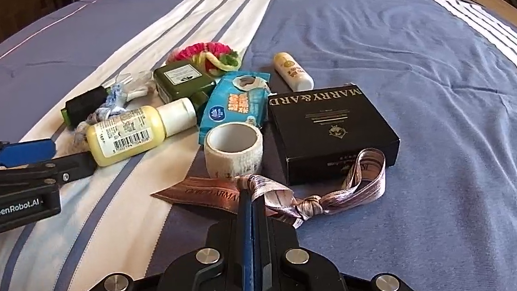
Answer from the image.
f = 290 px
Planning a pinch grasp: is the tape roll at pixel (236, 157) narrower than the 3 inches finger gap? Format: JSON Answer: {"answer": true}
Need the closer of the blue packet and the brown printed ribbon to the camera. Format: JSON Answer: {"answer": "brown printed ribbon"}
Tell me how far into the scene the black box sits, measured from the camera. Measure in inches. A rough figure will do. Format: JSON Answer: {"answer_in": 7}
